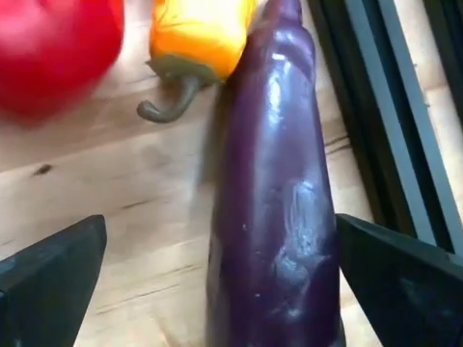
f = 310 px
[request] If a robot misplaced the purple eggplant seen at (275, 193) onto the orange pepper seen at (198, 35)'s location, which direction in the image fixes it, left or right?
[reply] right
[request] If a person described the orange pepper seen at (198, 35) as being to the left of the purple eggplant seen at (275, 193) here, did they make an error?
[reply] no
